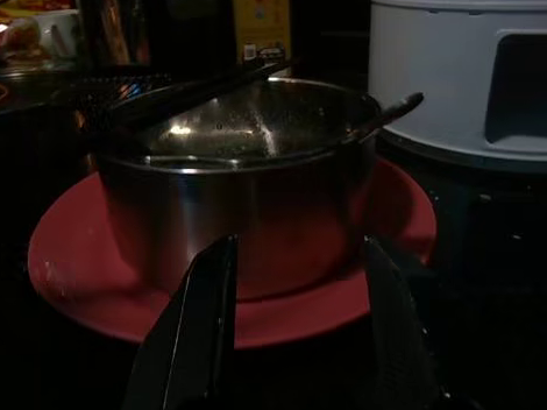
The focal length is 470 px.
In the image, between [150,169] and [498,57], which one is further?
[498,57]

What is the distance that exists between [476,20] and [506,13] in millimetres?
18

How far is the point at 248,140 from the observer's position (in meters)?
0.30

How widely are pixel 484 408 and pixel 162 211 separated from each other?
151 mm

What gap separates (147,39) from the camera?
19.62 inches

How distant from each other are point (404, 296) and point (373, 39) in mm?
355

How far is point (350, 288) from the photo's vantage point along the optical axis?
21.1cm

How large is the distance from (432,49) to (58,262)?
10.89 inches

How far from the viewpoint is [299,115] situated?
0.981ft

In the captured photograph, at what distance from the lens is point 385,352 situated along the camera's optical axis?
87mm

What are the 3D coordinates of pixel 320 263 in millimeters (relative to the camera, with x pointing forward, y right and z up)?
(218, 22, -27)

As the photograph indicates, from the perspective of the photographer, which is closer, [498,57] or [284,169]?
[284,169]

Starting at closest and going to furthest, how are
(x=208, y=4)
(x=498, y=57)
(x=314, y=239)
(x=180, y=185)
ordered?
(x=180, y=185)
(x=314, y=239)
(x=498, y=57)
(x=208, y=4)

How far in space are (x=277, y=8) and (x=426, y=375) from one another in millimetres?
536

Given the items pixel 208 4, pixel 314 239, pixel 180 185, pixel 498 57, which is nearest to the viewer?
pixel 180 185

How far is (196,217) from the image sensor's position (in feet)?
0.63

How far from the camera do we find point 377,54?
0.39m

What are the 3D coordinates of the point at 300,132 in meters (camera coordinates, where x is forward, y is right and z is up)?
(0.297, 0.017, 0.047)

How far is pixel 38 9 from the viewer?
70.3 centimetres

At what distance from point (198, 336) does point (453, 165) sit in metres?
0.31

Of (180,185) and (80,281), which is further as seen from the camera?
(80,281)

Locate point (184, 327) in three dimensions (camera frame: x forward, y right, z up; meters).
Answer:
(0.078, -0.015, -0.020)

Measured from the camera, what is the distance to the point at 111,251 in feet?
0.80
